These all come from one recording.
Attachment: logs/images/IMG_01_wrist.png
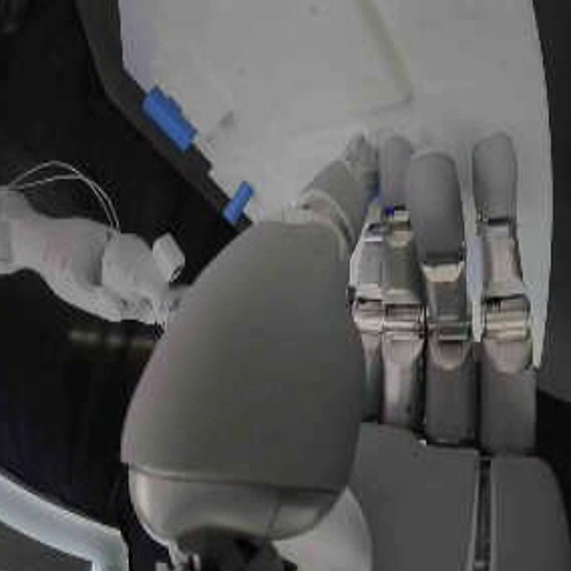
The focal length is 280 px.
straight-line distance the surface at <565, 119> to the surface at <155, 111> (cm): 30.0
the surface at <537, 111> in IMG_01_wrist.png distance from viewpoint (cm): 5.6
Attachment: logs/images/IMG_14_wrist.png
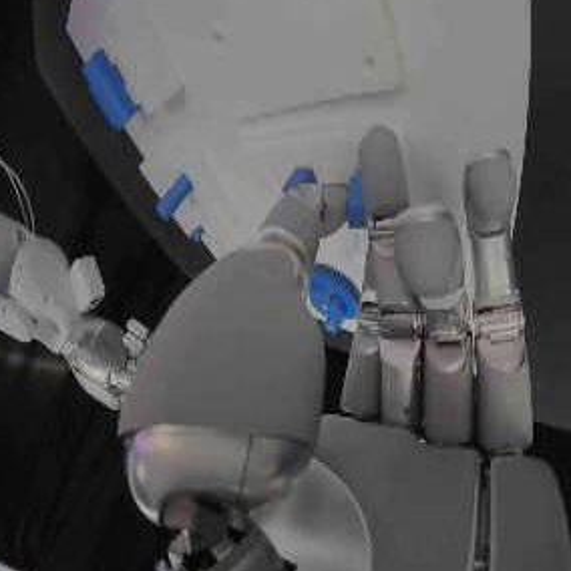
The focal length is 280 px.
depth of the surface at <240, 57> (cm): 12.1
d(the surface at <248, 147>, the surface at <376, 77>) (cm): 10.8
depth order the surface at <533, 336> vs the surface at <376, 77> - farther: surface at <533, 336>
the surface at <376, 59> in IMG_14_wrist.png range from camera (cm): 8.4
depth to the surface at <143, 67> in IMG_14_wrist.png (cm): 15.5
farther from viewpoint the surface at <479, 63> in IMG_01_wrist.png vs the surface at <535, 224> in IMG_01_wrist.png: surface at <535, 224> in IMG_01_wrist.png
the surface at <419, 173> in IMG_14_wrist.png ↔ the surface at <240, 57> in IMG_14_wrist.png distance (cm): 10.4
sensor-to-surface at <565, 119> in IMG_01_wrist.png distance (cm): 5.1
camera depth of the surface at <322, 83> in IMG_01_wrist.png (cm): 10.7
